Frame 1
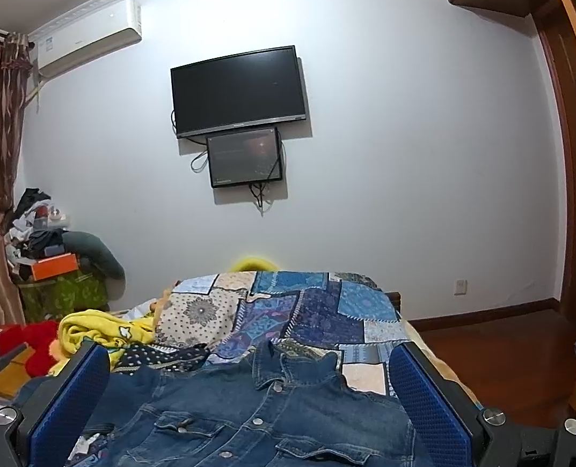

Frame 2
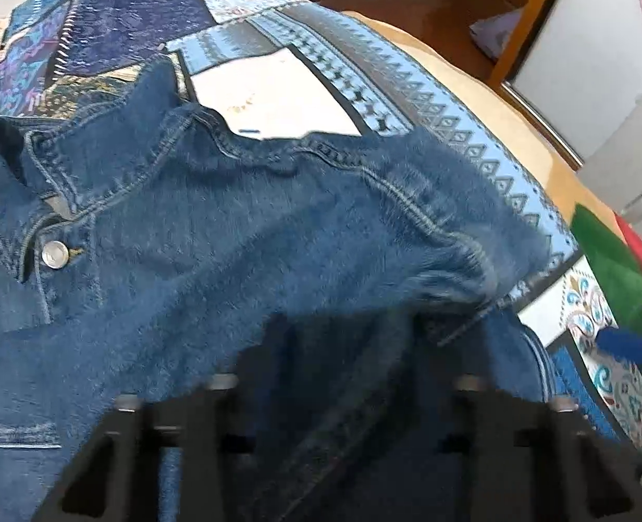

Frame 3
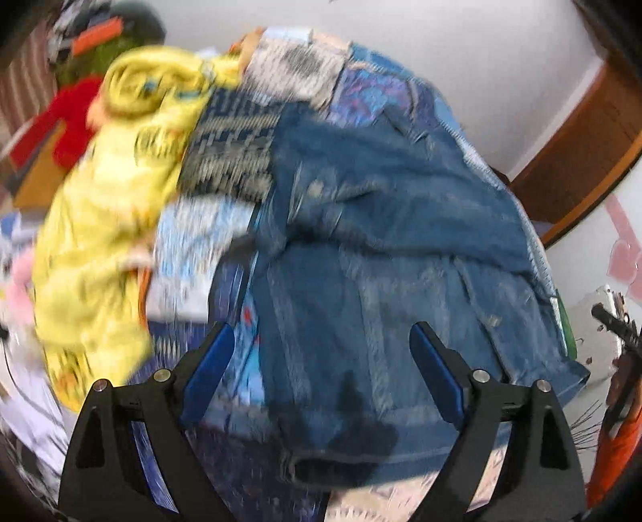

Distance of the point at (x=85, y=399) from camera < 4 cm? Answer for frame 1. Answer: No.
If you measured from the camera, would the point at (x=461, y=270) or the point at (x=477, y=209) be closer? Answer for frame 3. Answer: The point at (x=461, y=270).
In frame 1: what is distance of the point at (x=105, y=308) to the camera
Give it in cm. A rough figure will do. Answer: 195 cm.
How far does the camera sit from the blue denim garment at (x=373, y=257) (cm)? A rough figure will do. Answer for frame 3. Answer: 25 cm.
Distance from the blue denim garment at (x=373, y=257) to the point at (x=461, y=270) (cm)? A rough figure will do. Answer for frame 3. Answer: 11 cm.
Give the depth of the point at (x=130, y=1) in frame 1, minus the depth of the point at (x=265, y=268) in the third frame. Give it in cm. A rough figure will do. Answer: 133 cm.
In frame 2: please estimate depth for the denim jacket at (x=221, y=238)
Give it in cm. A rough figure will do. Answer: 16 cm.
